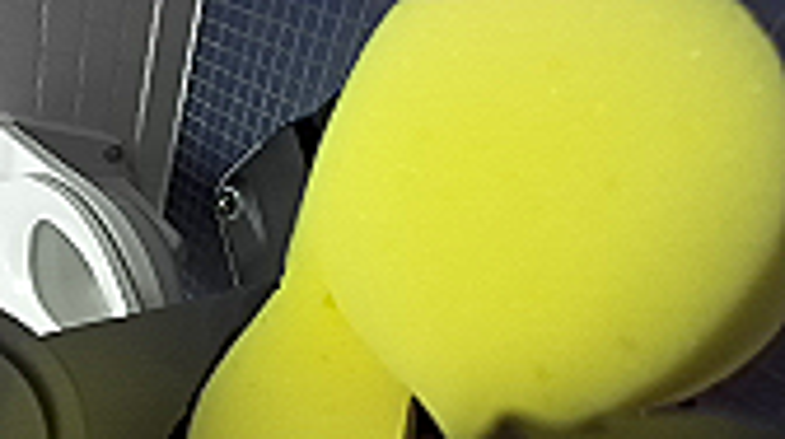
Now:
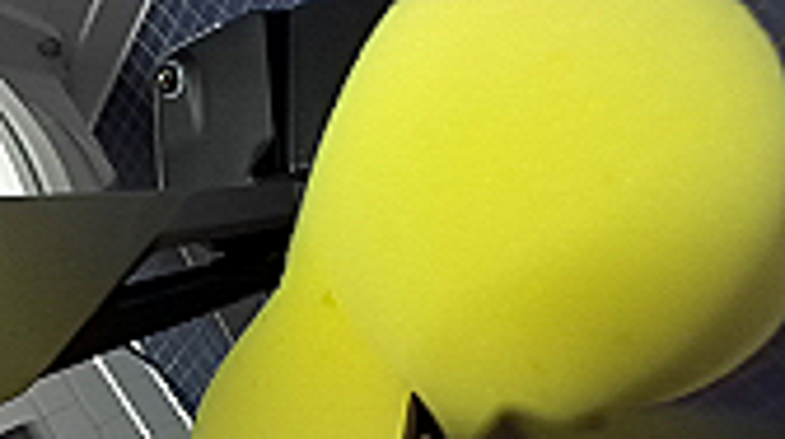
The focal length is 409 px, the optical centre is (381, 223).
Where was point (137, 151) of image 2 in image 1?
[217, 270]
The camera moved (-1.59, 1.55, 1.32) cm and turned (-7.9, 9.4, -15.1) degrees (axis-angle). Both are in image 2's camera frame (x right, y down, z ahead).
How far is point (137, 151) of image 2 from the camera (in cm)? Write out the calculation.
In image 1: (217, 270)
Lens distortion: small
Without the rotation = (217, 270) rotated by (7.9, -9.4, 15.1) degrees = (134, 158)
Shift in y = 158 - 151 = 7 px, too small to triangulate
Depth by eye: about 101.1 cm
